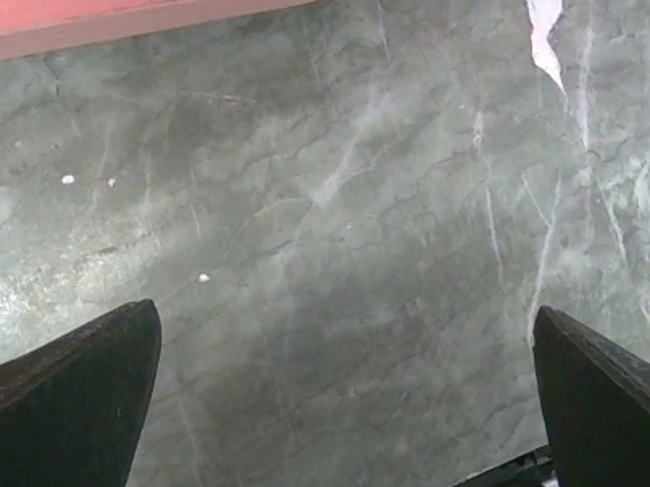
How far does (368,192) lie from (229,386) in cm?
6.8

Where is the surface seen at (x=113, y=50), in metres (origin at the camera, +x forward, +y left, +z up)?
(0.197, 0.058, 0.054)

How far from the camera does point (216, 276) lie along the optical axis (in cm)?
19.6

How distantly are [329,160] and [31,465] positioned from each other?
12.6 cm

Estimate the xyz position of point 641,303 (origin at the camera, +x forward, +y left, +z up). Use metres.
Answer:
(0.216, -0.101, -0.019)

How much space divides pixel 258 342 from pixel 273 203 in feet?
0.129

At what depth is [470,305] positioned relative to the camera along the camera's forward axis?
20.7 cm

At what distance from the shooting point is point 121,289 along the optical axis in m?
0.191

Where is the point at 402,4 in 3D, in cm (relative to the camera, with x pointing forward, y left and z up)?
(21.2, -2.4, 7.4)

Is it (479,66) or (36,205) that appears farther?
(479,66)

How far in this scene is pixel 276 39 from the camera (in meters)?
0.205

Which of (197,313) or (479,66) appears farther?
(479,66)

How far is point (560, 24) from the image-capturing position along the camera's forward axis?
0.220 m

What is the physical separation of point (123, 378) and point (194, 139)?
0.086 m

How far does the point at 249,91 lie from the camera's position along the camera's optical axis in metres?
0.202

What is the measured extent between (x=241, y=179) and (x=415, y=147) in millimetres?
53

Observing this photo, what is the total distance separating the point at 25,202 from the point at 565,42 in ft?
0.554

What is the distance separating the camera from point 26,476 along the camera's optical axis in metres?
0.097

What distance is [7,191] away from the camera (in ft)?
0.620

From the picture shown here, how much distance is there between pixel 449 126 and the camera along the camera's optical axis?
21.1 centimetres
